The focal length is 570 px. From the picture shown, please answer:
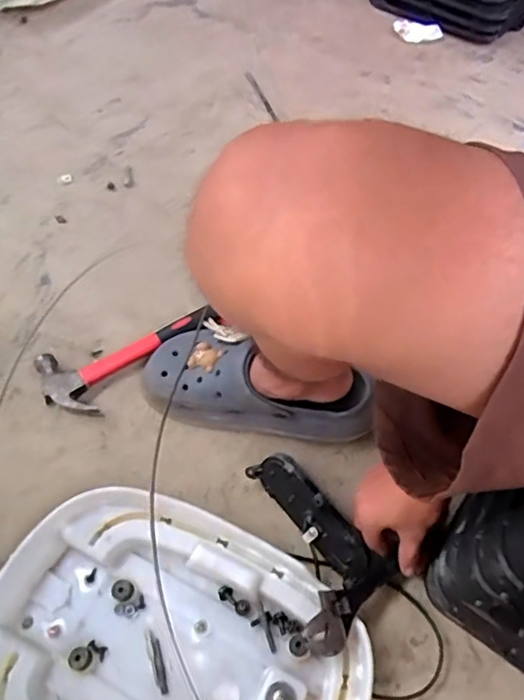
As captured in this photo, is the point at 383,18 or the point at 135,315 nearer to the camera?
the point at 135,315

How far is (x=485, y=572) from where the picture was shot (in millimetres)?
457

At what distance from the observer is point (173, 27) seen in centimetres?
104.5

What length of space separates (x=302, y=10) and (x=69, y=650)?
1.063 m

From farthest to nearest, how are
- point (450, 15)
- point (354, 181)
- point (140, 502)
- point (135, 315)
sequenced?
point (450, 15) → point (135, 315) → point (140, 502) → point (354, 181)

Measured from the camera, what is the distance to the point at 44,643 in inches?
21.91

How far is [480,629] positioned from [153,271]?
22.64 inches

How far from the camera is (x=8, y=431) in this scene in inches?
26.67

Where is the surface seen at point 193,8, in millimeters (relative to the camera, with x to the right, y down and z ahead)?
(-123, -625, 1081)

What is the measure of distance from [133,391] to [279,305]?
0.517 m

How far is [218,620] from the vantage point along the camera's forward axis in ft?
1.831

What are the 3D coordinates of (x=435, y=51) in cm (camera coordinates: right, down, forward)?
(30.7, -52.5, 99.8)

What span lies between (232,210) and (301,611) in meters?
0.458

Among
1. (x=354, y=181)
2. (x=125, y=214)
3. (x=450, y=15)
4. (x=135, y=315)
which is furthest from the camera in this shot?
(x=450, y=15)

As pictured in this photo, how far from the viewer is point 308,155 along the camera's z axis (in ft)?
0.681

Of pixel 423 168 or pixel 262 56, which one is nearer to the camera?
pixel 423 168

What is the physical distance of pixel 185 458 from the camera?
645 mm

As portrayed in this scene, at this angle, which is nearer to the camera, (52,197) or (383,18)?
(52,197)

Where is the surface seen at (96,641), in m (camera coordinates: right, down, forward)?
(-0.158, 0.282, 0.557)

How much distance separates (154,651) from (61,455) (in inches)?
9.34

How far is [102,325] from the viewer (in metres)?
0.743

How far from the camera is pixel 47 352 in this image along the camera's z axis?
724mm

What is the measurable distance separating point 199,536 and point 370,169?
1.531ft
